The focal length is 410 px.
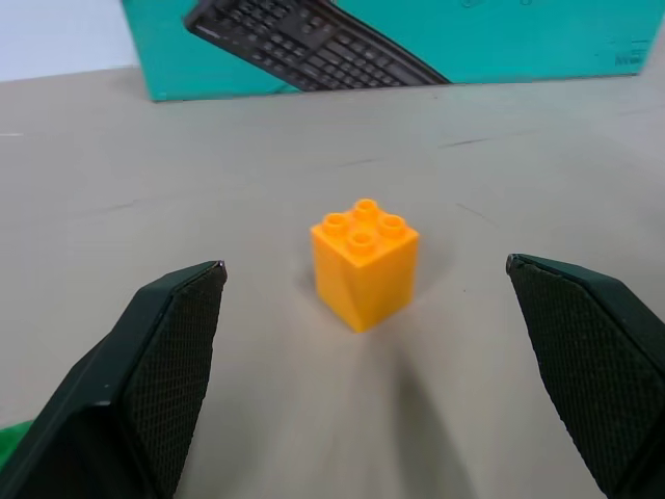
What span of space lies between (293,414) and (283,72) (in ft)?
1.19

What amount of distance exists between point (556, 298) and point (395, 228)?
0.07 metres

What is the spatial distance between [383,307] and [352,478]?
0.07 meters

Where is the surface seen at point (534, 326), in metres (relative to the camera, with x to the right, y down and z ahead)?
(0.045, 0.017, 0.091)

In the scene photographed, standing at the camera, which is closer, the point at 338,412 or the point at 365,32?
the point at 338,412

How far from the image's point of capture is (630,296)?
0.231ft

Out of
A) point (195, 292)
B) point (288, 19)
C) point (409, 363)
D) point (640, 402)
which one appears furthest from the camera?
point (288, 19)

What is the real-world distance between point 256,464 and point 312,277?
8.9 centimetres

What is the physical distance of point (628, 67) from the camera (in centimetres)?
42.6

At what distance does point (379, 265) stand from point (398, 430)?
55 mm

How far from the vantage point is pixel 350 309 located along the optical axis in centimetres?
16.0

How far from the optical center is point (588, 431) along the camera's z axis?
2.80 inches

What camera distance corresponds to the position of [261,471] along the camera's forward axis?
0.12m

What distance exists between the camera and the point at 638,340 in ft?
0.20

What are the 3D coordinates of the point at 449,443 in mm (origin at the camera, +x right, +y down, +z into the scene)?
(36, 60, 126)

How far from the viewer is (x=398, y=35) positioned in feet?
1.30

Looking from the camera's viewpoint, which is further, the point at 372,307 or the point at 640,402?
the point at 372,307

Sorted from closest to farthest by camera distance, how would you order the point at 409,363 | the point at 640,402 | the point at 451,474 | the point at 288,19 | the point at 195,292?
the point at 640,402 → the point at 195,292 → the point at 451,474 → the point at 409,363 → the point at 288,19

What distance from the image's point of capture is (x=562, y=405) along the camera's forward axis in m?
0.08

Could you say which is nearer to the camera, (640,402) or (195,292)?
(640,402)

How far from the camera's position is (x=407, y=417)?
134mm

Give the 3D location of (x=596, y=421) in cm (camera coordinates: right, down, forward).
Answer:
(4.5, 2.9, 6.9)

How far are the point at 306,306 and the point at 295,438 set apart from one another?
61mm
